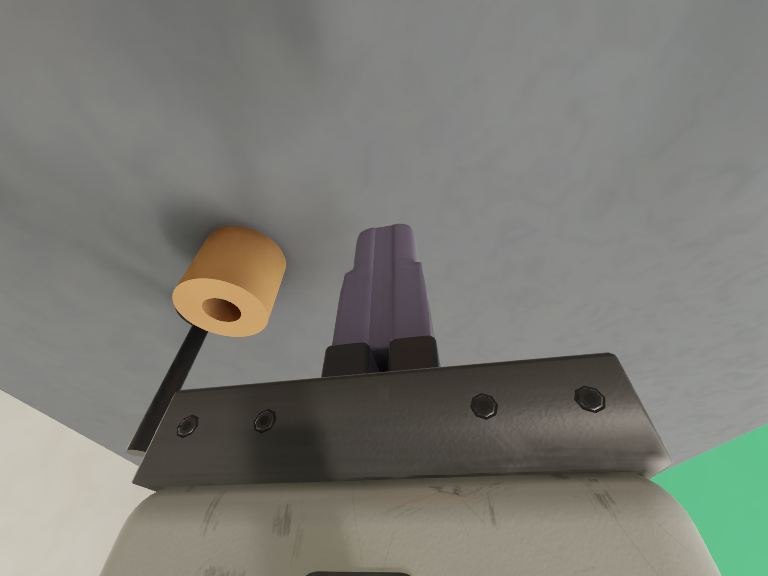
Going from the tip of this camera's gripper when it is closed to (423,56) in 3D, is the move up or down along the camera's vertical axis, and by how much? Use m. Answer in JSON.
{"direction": "up", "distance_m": 0.117}

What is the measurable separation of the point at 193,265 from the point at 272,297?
59 mm

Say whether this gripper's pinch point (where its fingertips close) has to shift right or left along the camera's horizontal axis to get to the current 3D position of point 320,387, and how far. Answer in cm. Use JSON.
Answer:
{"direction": "left", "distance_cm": 1.7}

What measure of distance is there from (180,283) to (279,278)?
0.07 meters

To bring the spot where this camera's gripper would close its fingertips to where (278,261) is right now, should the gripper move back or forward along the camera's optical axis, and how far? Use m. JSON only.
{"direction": "forward", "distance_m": 0.143}

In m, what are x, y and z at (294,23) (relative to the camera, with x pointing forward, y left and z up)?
(0.170, 0.046, 0.137)

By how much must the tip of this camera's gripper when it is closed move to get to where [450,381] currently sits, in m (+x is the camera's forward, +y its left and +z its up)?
(-0.067, -0.009, -0.028)

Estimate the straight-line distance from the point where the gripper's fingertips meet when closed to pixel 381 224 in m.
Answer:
0.14

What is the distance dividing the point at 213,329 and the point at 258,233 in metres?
0.09

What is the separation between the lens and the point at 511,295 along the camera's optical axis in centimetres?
31.7

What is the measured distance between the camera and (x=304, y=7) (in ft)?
0.54

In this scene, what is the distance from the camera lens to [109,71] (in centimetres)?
18.7

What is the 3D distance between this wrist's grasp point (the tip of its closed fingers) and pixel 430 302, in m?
0.20

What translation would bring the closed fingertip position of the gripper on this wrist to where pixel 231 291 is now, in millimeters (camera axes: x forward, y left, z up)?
(100, 111, -12)

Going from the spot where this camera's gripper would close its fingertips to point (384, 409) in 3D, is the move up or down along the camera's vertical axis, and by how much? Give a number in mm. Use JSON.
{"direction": "down", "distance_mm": 33}

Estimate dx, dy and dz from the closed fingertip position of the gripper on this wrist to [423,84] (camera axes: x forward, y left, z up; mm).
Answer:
(58, -19, 108)

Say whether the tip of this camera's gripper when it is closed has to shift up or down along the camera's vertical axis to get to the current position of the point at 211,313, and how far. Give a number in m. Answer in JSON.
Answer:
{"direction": "down", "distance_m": 0.029}

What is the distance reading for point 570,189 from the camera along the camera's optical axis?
0.770ft

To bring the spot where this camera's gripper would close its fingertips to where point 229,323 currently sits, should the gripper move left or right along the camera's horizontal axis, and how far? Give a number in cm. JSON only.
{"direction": "left", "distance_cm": 12.6}

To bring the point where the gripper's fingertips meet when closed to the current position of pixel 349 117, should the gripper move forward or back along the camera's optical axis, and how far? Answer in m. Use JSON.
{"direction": "forward", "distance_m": 0.072}
